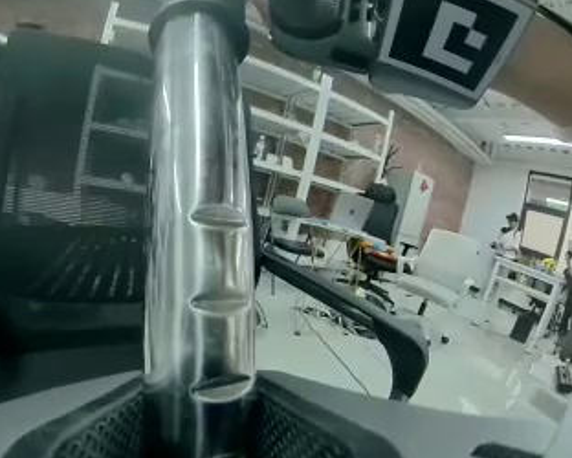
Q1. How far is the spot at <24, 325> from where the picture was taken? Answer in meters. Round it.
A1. ~0.3 metres

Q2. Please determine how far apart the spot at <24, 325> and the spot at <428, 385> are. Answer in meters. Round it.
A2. ~2.0 metres

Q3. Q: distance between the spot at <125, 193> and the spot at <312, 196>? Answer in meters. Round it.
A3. ~3.5 metres

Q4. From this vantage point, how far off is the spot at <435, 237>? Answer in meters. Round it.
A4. ~2.7 metres

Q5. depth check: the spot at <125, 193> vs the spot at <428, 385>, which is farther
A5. The spot at <428, 385>

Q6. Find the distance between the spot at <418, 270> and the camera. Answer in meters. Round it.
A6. ~2.7 metres

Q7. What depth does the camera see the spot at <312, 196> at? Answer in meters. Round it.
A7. ~3.8 metres

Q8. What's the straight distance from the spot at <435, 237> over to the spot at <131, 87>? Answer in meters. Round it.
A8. ~2.9 metres

